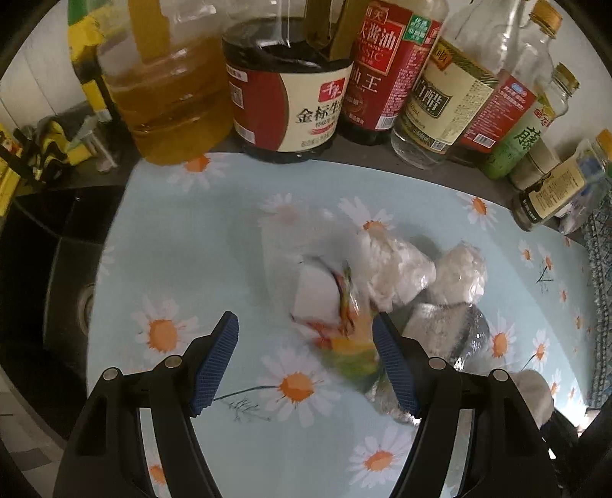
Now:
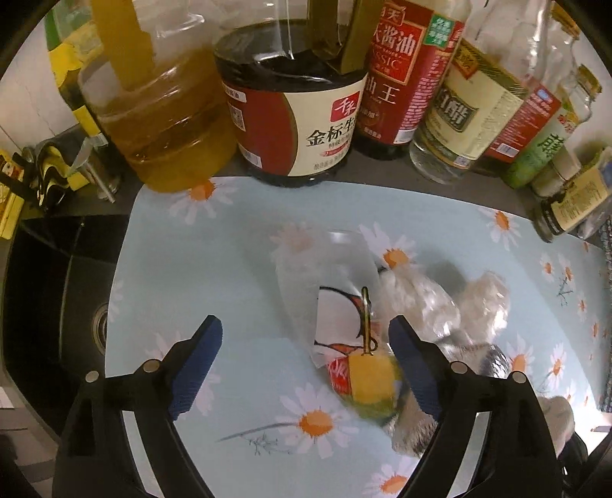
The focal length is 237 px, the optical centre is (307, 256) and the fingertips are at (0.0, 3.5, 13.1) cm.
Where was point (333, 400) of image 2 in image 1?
[314, 361]
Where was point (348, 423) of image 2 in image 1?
[329, 387]
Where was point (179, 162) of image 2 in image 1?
[179, 137]
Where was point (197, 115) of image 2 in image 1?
[200, 94]
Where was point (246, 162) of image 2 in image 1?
[240, 139]
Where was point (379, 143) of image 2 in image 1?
[362, 129]
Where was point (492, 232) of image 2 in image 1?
[469, 214]
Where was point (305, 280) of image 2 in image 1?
[289, 248]
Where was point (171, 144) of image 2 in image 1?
[175, 117]
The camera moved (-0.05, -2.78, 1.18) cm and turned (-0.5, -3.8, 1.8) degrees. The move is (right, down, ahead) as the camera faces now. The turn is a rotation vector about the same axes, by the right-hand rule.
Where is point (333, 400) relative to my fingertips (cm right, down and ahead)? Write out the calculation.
In image 1: (314, 361)
Lens distortion: too large to triangulate
Estimated depth ~ 14.2 cm
Right of the camera ~ 1.8 cm
Down from the camera ~ 10.0 cm
From the fingertips = (right, down, depth) - fingertips = (1.8, 10.0, 14.2) - (0.0, 3.5, 13.1) = (1.8, 6.5, 1.1) cm
Is that point where the fingertips would close? no
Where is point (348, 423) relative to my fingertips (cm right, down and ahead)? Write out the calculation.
In image 1: (329, 387)
Lens distortion: too large to triangulate
Estimated depth ~ 13.7 cm
Right of the camera ~ 3.0 cm
Down from the camera ~ 12.0 cm
From the fingertips = (right, down, depth) - fingertips = (3.0, 12.0, 13.7) - (0.0, 3.5, 13.1) = (3.0, 8.5, 0.6) cm
Is that point where the fingertips would close? no
